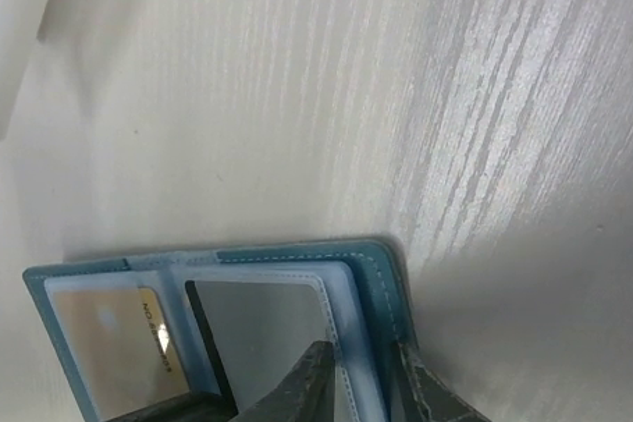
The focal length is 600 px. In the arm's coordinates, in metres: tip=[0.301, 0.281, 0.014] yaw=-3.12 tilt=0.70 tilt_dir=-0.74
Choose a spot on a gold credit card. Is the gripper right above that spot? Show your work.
Gold credit card: pixel (110, 316)
Where the gripper would land: (365, 347)
Gap right in the picture ≈ -0.101 m
Gap up in the picture ≈ -0.018 m, ignoring height (the point only appears above the landing spot because of the viewpoint)
Picture right, in the arm's axes = (cos(yaw), sin(yaw)) = (cos(-3.12), sin(-3.12)) = (-1.000, -0.022)
Picture up, in the arm's axes = (-sin(yaw), cos(yaw)) = (0.022, -1.000)
Move = gap right × picture right + gap up × picture up = -0.101 × (-1.000, -0.022) + (-0.018) × (0.022, -1.000) = (0.101, 0.020) m
Goal = tip + move = (0.301, 0.281) + (0.101, 0.020) = (0.402, 0.301) m
Distance to move = √(0.101² + 0.020²) = 0.103 m
Lined up (within 0.02 m)? 0.103 ≥ 0.02, so no
